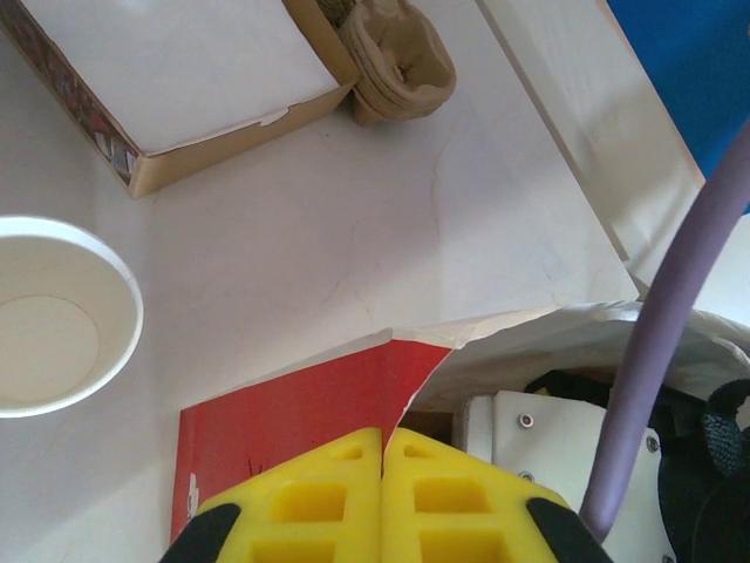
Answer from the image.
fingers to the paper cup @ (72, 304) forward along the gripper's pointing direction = 17.4 centimetres
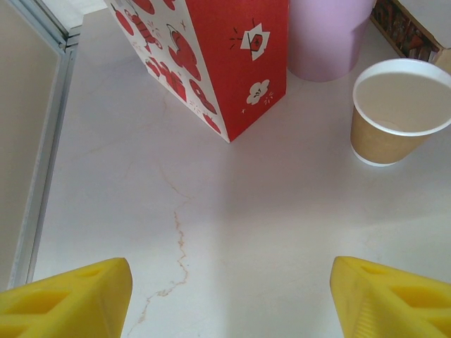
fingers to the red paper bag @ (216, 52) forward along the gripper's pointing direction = 19.8 centimetres
